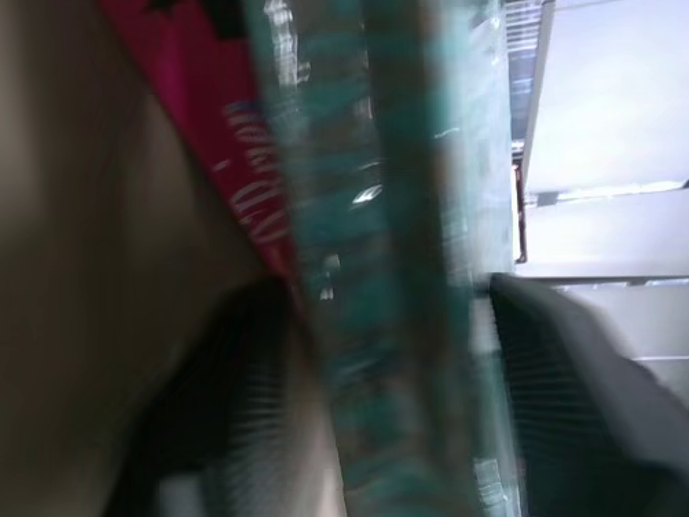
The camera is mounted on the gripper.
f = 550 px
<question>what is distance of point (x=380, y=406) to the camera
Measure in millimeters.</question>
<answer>About 90 mm from the camera.</answer>
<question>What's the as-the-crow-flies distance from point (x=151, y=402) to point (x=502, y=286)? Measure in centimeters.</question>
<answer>I'd say 5.8 cm.</answer>
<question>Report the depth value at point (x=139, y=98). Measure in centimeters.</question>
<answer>It's 8.0 cm away.</answer>
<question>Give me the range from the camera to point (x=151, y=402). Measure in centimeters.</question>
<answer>6.9 cm or so.</answer>
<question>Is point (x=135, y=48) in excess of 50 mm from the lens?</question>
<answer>yes</answer>
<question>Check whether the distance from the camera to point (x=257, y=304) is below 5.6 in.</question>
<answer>yes</answer>
